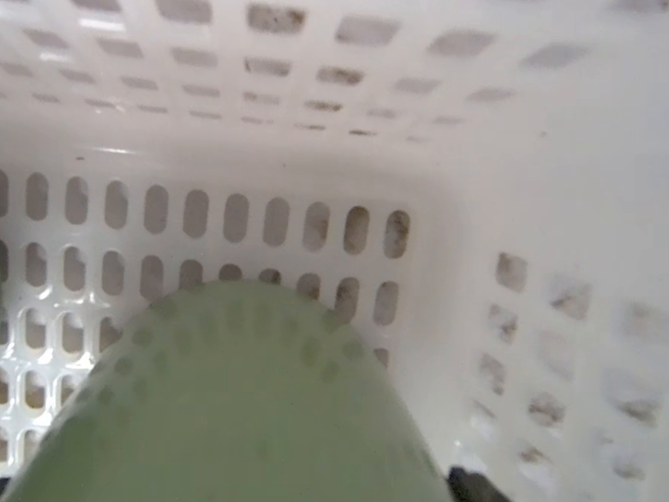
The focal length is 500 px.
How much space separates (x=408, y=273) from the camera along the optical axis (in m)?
0.128

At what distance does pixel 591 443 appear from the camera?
92 millimetres

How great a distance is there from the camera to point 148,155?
0.356ft

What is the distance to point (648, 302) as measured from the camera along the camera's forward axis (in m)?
0.081

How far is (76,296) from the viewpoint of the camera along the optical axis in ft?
0.373

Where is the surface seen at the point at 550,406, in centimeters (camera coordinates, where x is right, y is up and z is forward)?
(3.6, -2.5, 9.9)

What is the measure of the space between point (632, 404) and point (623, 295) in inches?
0.59

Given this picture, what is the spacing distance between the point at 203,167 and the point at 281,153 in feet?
0.061

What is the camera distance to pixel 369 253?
12.5 cm

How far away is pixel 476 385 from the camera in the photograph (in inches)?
4.64

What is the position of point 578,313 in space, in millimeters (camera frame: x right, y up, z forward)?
(38, -9, 93)

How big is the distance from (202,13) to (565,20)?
38 millimetres

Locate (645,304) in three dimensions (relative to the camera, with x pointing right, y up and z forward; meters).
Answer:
(0.042, -0.007, 0.082)

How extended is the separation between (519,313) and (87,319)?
0.314 ft

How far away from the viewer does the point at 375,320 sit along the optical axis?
0.128 metres

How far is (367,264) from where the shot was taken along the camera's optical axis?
0.125 meters
